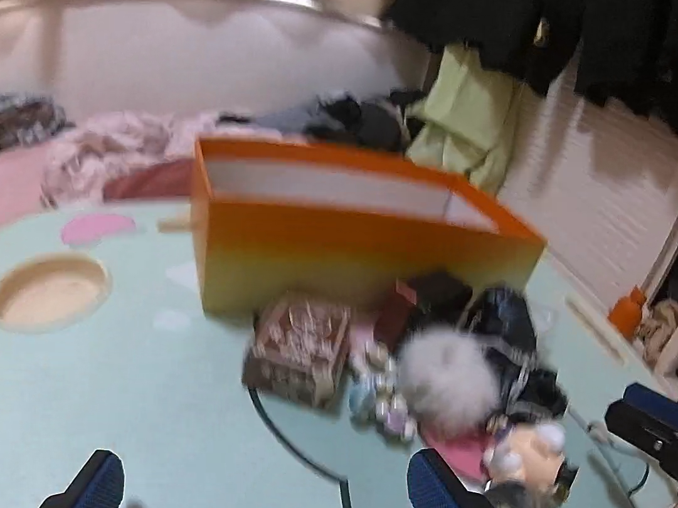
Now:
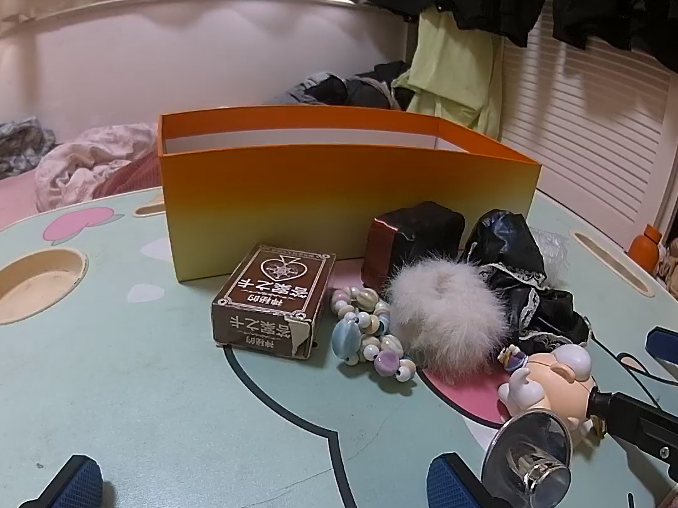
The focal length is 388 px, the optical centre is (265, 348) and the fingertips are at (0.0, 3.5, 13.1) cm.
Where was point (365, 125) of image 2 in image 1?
[388, 173]
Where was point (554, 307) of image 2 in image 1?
[539, 385]
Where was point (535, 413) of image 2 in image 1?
[511, 483]
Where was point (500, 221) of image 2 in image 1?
[505, 302]
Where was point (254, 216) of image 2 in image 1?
[285, 263]
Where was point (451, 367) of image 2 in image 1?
[446, 431]
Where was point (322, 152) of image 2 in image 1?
[358, 216]
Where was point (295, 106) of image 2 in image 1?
[319, 139]
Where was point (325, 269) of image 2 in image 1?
[347, 330]
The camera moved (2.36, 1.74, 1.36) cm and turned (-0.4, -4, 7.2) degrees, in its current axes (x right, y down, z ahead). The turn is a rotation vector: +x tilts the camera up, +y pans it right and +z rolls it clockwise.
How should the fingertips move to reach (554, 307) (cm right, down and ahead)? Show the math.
In image 1: (539, 385)
Lens distortion: too large to triangulate
Depth by eye ≈ 13.6 cm
Right of the camera ≈ 12.8 cm
Down from the camera ≈ -1.8 cm
Offset = (right, down, depth) - fingertips = (12.8, -1.8, 13.6) - (0.0, 3.5, 13.1) = (12.8, -5.3, 0.5) cm
Between the fingers? no
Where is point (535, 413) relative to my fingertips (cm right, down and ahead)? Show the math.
In image 1: (511, 483)
Lens distortion: too large to triangulate
Depth by eye ≈ 9.5 cm
Right of the camera ≈ 8.1 cm
Down from the camera ≈ 2.0 cm
Offset = (right, down, depth) - fingertips = (8.1, 2.0, 9.5) - (0.0, 3.5, 13.1) = (8.1, -1.5, -3.6) cm
Between the fingers? no
